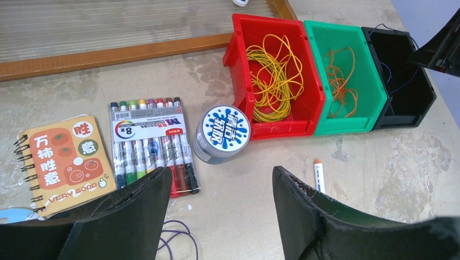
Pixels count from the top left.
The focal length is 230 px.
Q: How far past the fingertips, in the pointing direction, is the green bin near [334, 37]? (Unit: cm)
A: approximately 31.7 centimeters
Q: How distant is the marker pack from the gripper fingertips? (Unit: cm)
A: approximately 18.8 centimeters
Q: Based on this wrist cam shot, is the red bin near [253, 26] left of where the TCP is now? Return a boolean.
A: false
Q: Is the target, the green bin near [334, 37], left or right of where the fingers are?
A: right
